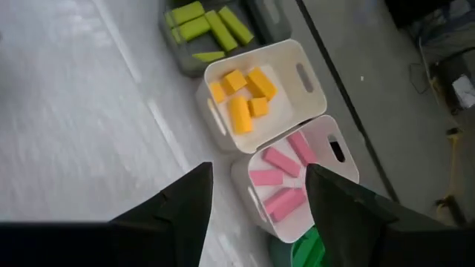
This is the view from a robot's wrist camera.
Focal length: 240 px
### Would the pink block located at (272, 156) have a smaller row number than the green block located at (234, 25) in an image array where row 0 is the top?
no

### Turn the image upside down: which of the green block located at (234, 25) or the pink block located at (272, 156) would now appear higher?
the pink block

